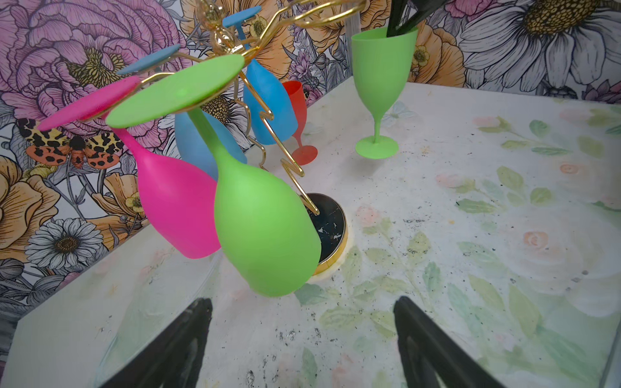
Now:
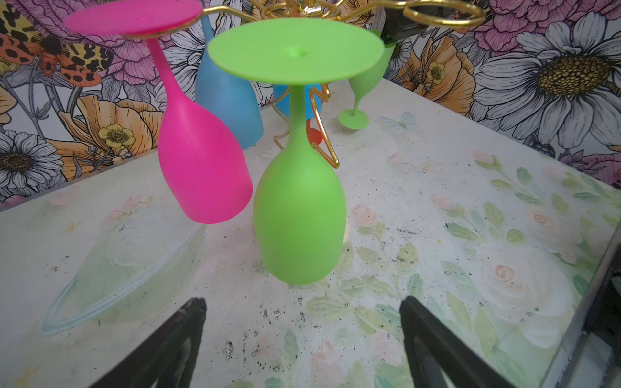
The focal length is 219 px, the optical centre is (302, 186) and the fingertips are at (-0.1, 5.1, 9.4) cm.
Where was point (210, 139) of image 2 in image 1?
[179, 182]
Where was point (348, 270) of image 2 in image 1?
[358, 275]
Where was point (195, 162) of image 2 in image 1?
[170, 205]
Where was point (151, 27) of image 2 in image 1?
[93, 109]
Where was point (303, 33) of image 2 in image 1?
[191, 75]
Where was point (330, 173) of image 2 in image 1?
[270, 179]
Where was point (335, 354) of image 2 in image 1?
[355, 366]
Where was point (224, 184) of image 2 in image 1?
[203, 218]
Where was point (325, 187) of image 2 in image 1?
[270, 193]
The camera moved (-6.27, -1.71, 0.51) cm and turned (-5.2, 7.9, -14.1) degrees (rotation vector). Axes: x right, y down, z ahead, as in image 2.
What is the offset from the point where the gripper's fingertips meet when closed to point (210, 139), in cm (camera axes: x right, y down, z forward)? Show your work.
Same point in image 1: (179, 182)
Lens distortion: small
With the camera's turn undone = (179, 182) rotated by (5.2, -7.9, 14.1) degrees = (142, 124)
Parallax in x = 142 − 210 = -68 px
Pixels from centre = 142 − 302 = -160 px
Depth = (focal length × move right − pixels from centre × move ahead) / parallax = (219 × (-6.27) − (-160) × 0.51) / (-68) = (-1373.13 − (-81.6)) / (-68) = -1291.53 / (-68) = 19.0 cm
Right of the camera ≈ -8.0 cm
Down from the camera ≈ -3.8 cm
Offset = (right, down, depth) − fingertips = (-8.0, -3.8, 19.0) − (-0.1, 5.1, 9.4) = (-7.9, -8.9, 9.6) cm
Between the fingers? no
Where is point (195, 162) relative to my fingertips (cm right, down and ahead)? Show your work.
Same point in image 1: (170, 205)
Lens distortion: small
With the camera's turn undone = (170, 205) rotated by (5.2, -7.9, 14.1) degrees = (126, 146)
Parallax in x = 126 − 195 = -69 px
Pixels from centre = 126 − 302 = -176 px
Depth = (focal length × move right − pixels from centre × move ahead) / parallax = (219 × (-6.27) − (-176) × 0.51) / (-69) = (-1373.13 − (-89.76)) / (-69) = -1283.37 / (-69) = 18.6 cm
Right of the camera = (x − centre x) × depth / focal length = (195 − 302) × 18.6 / 219 = -9.1 cm
Down from the camera = (y − centre y) × depth / focal length = (162 − 186) × 18.6 / 219 = -2.0 cm
Offset = (right, down, depth) − fingertips = (-9.1, -2.0, 18.6) − (-0.1, 5.1, 9.4) = (-9.0, -7.1, 9.2) cm
Between the fingers? no
